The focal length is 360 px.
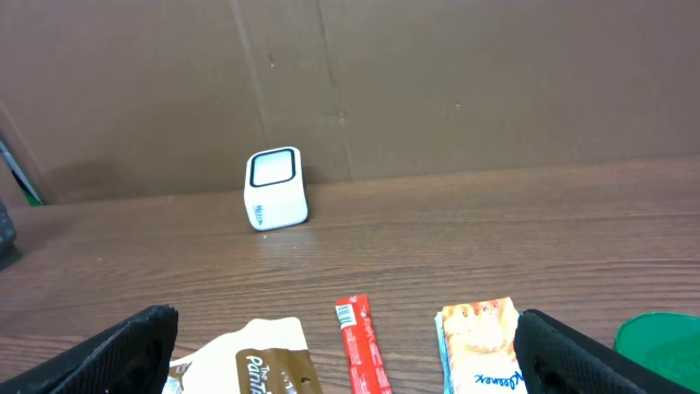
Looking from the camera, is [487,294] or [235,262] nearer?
[487,294]

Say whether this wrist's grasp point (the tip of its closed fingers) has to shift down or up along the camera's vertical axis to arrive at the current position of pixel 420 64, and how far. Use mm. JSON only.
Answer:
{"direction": "up", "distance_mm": 234}

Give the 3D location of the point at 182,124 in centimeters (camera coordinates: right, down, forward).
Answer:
(-31.8, -13.7, 68.1)

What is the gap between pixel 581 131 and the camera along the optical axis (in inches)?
20.82

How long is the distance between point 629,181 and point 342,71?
0.44 meters

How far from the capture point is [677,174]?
0.47 m

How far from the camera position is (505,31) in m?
0.49

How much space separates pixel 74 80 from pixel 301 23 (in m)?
0.49

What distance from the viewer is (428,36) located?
51.8cm

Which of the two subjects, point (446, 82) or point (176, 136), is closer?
point (446, 82)

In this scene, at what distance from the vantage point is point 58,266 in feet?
1.82

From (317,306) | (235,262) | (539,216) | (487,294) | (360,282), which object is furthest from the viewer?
(235,262)

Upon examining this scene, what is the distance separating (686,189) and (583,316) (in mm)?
281

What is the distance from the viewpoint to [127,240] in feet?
1.96

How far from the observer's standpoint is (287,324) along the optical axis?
34.8 centimetres

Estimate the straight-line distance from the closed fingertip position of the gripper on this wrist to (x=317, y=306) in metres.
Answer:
0.28

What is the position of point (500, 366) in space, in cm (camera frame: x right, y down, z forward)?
(9.6, 10.6, 21.9)

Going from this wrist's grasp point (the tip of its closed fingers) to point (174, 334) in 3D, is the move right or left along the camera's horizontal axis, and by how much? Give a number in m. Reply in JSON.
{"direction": "left", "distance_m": 0.048}

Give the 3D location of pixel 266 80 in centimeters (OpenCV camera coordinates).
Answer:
(-13.7, -19.6, 60.3)

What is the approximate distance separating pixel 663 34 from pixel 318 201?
0.53 meters

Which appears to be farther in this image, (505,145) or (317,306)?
(505,145)

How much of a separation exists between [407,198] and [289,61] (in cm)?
29.4

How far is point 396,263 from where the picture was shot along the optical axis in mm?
410

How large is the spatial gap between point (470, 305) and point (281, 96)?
474 mm

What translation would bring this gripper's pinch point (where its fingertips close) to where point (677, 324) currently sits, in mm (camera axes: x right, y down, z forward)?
(175, 34, 91)

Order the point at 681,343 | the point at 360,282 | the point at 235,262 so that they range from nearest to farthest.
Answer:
1. the point at 681,343
2. the point at 360,282
3. the point at 235,262

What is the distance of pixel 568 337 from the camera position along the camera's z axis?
7.4 cm
